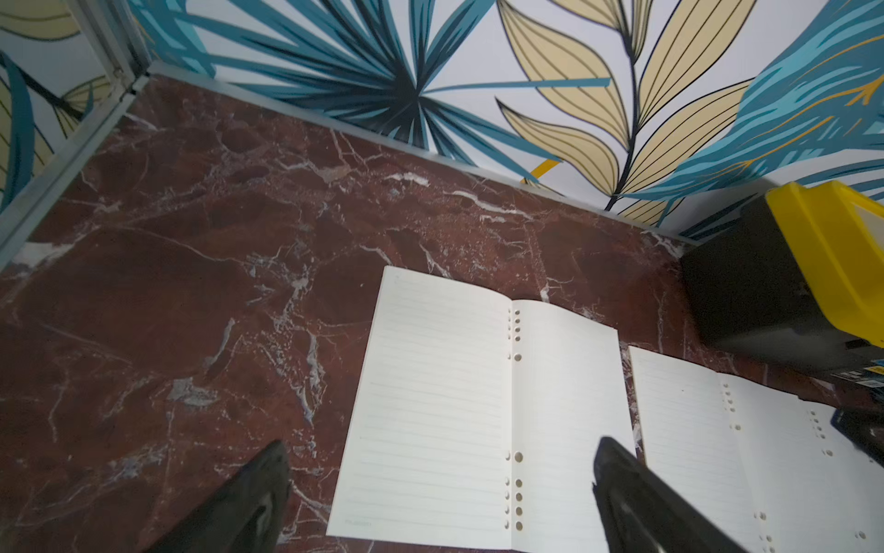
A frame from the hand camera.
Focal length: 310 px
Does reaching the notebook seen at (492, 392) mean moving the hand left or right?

right

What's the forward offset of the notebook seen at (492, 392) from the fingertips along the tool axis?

0.160 m

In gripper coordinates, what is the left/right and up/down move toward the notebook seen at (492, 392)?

right 0.051 m / down 0.146 m

